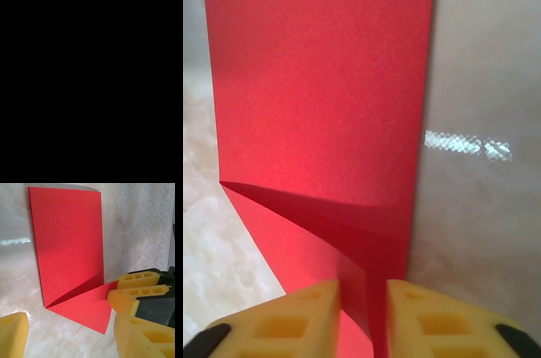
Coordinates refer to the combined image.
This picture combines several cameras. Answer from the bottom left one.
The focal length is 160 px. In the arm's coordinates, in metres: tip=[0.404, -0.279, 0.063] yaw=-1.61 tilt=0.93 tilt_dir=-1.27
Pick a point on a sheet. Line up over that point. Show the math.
Sheet: at (66, 241)
Spot straight below the gripper: (26, 300)
Error right in the image ≈ 0.045 m
Error up in the image ≈ 0.043 m
Image right, in the arm's axes = (cos(yaw), sin(yaw)) = (cos(-1.61), sin(-1.61)) = (-0.039, -0.999)
Image up, in the arm's axes = (-sin(yaw), cos(yaw)) = (0.999, -0.039)
Move = error right × image right + error up × image up = 0.045 × (-0.039, -0.999) + 0.043 × (0.999, -0.039) = (0.041, -0.047) m
New position = tip + move = (0.404, -0.279) + (0.041, -0.047) = (0.445, -0.326) m
Length of the move = √(0.041² + (-0.047)²) = 0.062 m
Lined up already (within 0.02 m)? 0.062 ≥ 0.02, so no
